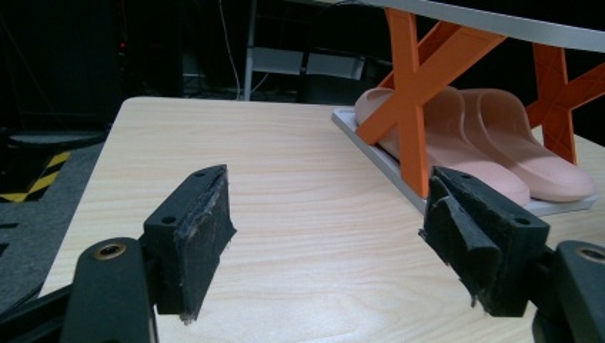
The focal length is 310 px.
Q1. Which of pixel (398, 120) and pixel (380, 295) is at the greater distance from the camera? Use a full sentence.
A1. For pixel (398, 120) versus pixel (380, 295), the deeper object is pixel (398, 120).

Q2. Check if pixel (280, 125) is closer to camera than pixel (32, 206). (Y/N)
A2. Y.

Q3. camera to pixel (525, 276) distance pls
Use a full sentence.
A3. Pixel (525, 276) sits 70 mm from the camera.

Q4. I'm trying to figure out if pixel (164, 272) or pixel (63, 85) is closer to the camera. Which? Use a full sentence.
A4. Of pixel (164, 272) and pixel (63, 85), nearest the camera position is pixel (164, 272).

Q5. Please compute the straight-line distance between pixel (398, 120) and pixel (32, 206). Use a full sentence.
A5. The distance separating pixel (398, 120) and pixel (32, 206) is roughly 1295 mm.

